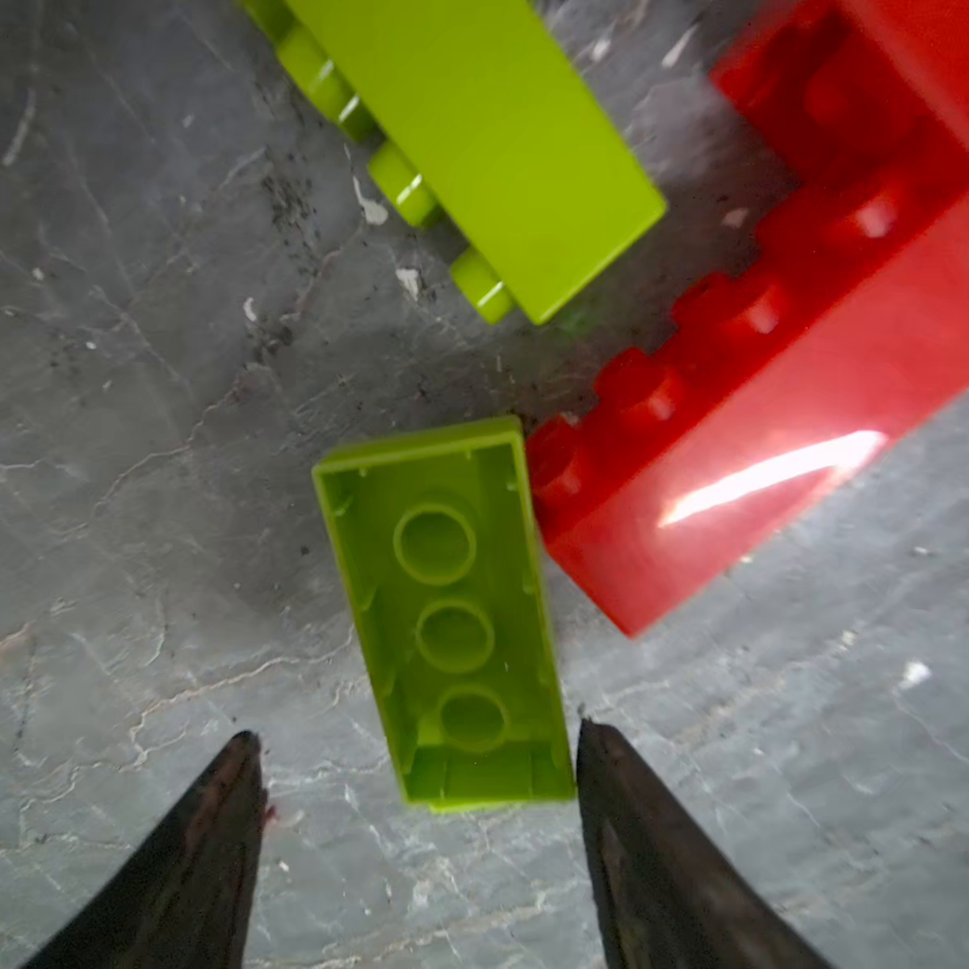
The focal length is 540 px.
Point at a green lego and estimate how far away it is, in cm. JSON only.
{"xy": [427, 506], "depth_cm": 8.5}
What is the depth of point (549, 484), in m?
0.079
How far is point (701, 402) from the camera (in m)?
0.072
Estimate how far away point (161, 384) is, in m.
0.108
